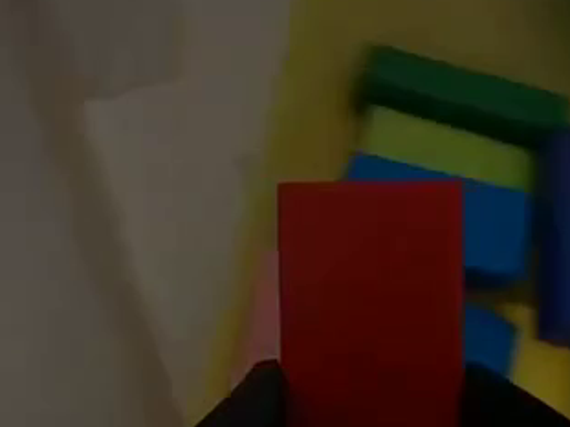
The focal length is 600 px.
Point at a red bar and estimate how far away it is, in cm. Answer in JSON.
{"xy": [372, 350], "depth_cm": 9.3}
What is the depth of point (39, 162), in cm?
20.5
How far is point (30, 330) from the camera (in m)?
0.196
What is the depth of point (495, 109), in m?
0.205
